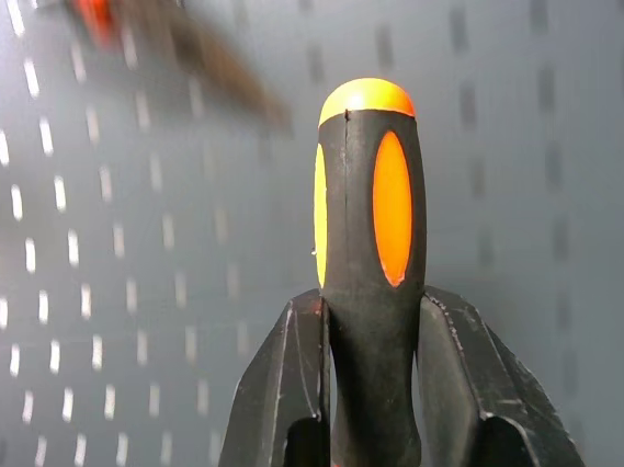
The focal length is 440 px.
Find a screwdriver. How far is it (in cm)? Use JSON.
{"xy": [370, 181], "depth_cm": 8.4}
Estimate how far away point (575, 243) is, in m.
0.153
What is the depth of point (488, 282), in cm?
15.5
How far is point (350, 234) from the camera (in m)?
0.086
